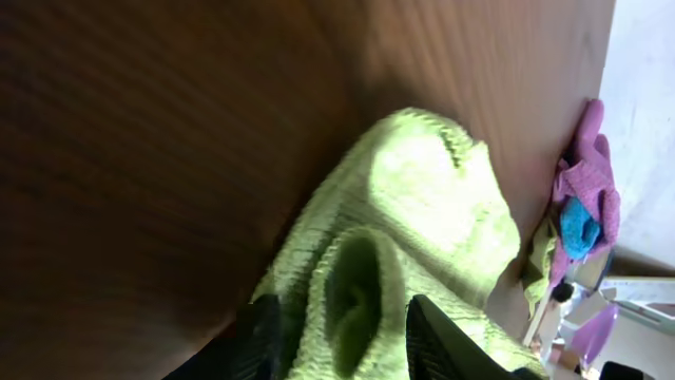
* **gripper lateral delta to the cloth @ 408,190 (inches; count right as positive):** 1.2
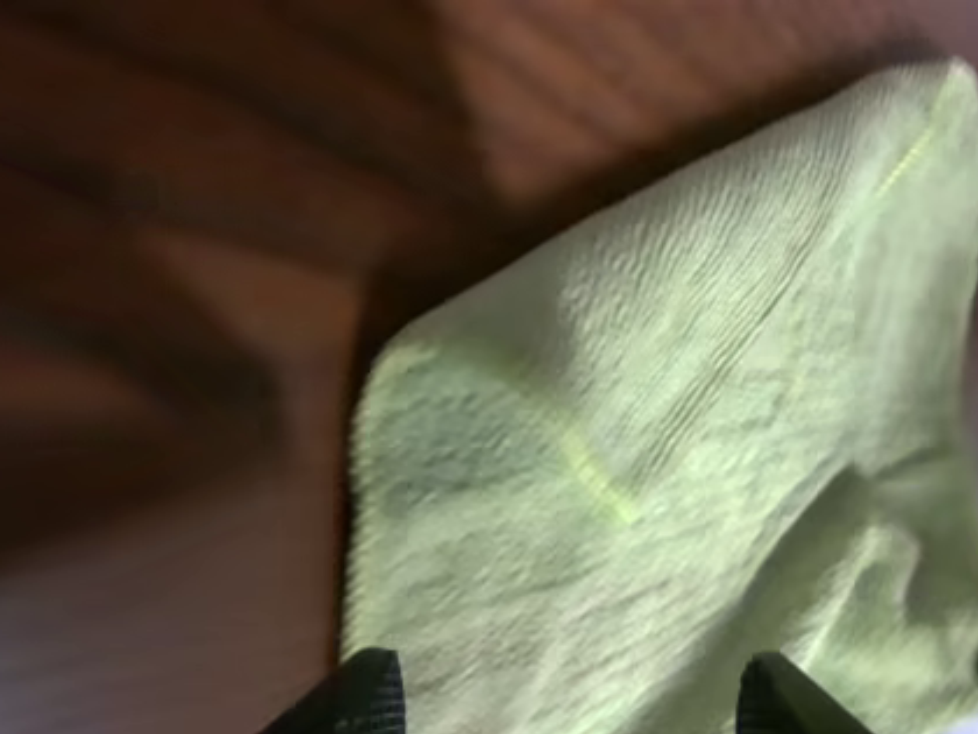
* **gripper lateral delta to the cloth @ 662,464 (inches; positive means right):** 0.8
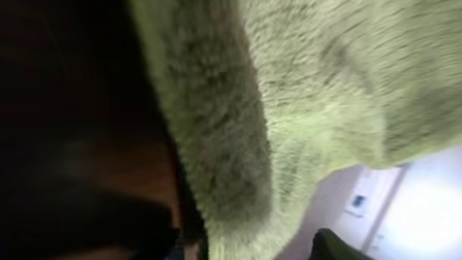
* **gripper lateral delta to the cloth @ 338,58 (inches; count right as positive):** 1.6
